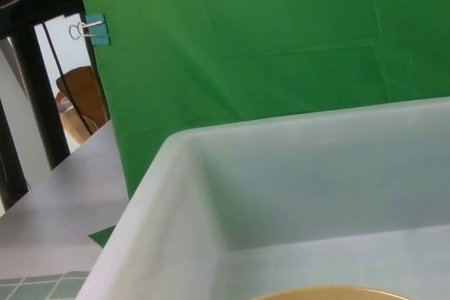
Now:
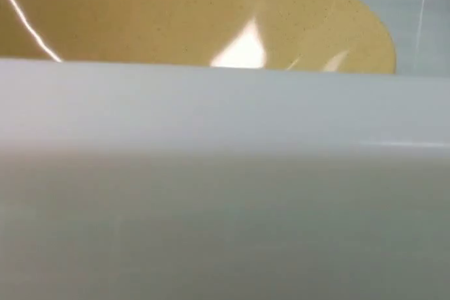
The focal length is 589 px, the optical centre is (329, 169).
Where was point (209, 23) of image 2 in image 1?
out of view
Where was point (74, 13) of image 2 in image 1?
out of view
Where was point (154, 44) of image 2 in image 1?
out of view
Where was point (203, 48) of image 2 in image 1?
out of view
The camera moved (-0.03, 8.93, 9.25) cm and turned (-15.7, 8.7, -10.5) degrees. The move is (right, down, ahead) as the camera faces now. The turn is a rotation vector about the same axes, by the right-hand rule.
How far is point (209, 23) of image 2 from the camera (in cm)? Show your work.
Same point in image 1: out of view, so can't triangulate
Estimated depth: about 34.6 cm
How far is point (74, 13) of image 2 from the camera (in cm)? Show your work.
Same point in image 1: out of view, so can't triangulate
Estimated depth: about 33.2 cm
